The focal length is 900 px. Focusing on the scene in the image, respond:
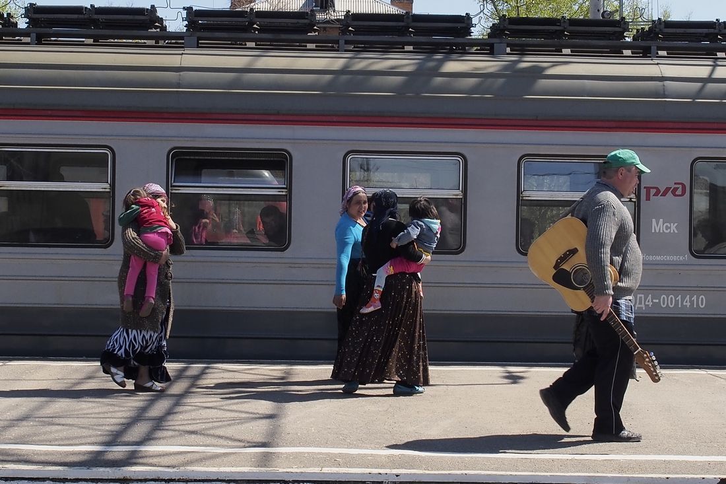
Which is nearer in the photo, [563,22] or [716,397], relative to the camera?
[716,397]

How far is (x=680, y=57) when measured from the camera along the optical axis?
9.22 metres

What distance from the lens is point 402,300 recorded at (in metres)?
7.40

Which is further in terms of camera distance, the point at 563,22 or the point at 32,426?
the point at 563,22

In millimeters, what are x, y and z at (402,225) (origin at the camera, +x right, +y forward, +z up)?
(319, 7348, 134)

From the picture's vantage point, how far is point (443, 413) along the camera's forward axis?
6898 mm

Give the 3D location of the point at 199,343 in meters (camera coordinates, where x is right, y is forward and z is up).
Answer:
(-1.57, 8.71, -0.98)

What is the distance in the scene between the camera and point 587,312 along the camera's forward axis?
5934 mm

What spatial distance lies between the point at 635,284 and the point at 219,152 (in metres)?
4.34

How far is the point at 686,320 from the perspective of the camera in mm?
8750

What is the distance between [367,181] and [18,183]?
3.34 meters

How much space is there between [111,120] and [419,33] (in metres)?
3.22

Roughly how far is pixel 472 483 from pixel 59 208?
5322 millimetres

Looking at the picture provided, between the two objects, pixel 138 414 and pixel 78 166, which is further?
pixel 78 166

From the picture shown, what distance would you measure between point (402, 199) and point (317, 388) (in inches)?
80.7

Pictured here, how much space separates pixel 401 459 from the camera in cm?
550

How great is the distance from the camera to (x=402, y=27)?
9266 mm

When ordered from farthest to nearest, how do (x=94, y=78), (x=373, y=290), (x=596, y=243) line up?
(x=94, y=78) → (x=373, y=290) → (x=596, y=243)

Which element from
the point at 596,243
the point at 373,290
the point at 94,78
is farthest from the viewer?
the point at 94,78

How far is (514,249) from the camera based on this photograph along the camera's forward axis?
8.75m

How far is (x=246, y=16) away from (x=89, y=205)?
2.47m

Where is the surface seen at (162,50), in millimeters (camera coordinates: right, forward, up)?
(-2006, 9055, 1916)

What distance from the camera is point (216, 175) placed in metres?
8.67
